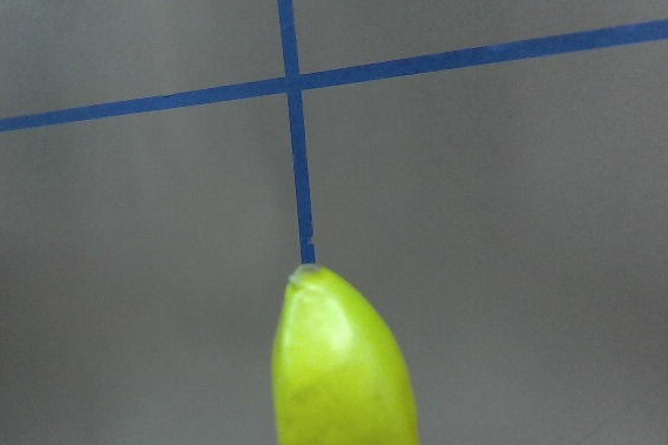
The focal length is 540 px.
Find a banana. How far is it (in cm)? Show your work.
Position in the image: (344, 405)
Edge pixels: (273, 392), (409, 378)
Apparent span = sqrt((409 - 273)**2 + (392 - 378)**2) = 137 px
Actual span ~ 3.2 cm
Distance from the camera = focal length * actual span / apparent span = 540 * 3.2 / 137 = 12.6 cm
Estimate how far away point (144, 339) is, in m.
0.415
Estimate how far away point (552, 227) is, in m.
0.312
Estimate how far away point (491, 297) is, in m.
0.327
